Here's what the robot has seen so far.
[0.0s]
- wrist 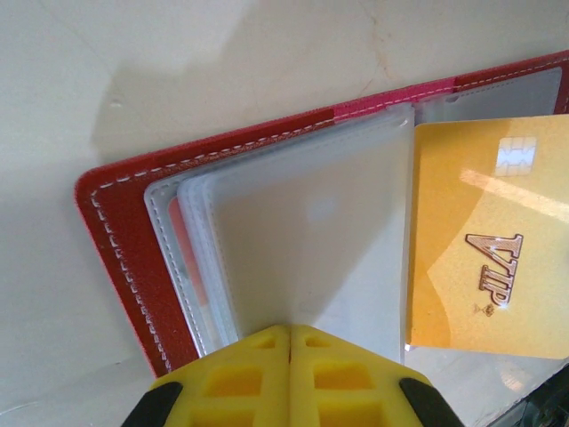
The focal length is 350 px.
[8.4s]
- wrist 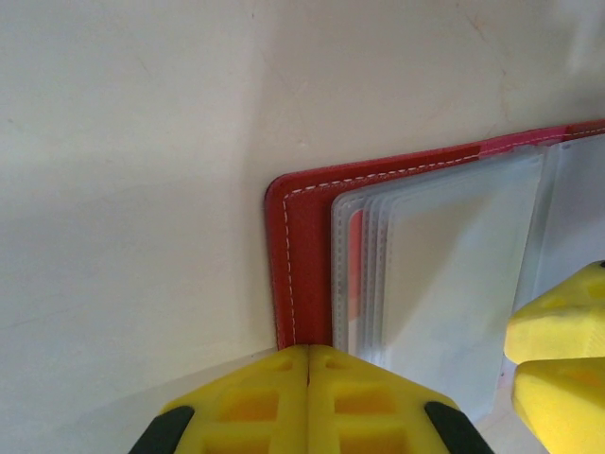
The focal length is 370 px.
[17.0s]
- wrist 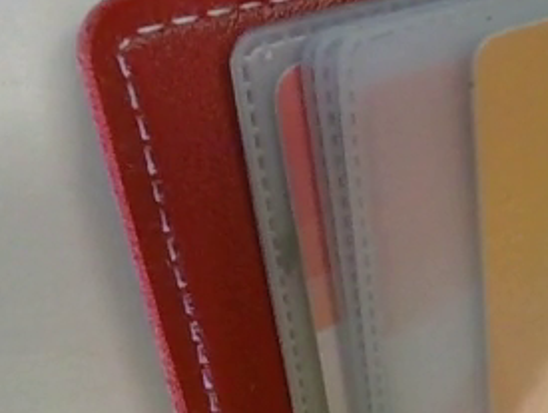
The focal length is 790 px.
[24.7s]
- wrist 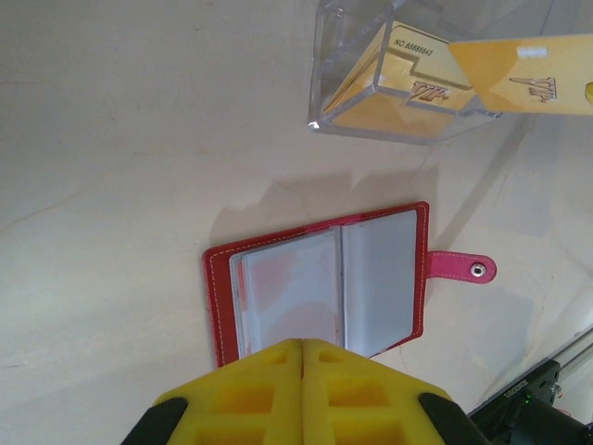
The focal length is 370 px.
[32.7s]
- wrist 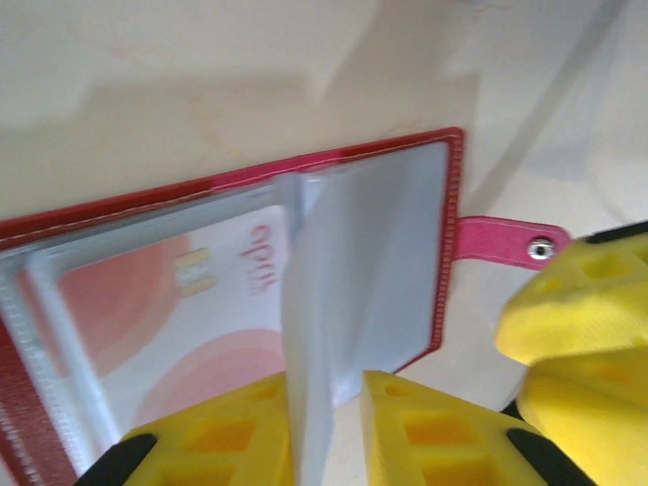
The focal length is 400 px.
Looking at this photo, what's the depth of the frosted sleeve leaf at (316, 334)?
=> ~13.1 cm.
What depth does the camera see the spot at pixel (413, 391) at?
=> ~7.9 cm.
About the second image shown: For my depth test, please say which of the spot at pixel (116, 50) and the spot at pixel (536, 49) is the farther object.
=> The spot at pixel (536, 49).
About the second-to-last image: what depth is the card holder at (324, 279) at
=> ~20.8 cm.
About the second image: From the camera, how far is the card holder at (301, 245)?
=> ~8.0 cm.
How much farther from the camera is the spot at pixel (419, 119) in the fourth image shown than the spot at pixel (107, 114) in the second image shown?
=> 15.3 cm.
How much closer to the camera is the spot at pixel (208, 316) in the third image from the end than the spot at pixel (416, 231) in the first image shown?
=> 2.1 cm.
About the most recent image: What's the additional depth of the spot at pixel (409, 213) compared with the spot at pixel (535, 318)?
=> ~4.2 cm.
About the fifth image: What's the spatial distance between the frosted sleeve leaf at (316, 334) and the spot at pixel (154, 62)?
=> ~8.9 cm.
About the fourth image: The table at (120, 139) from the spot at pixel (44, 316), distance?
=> ~7.7 cm.
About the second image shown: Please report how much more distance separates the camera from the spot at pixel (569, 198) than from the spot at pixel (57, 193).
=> ~7.3 cm.
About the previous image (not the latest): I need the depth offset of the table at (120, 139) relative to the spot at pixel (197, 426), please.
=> ~9.0 cm.
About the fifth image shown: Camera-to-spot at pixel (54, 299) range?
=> ~7.9 cm.
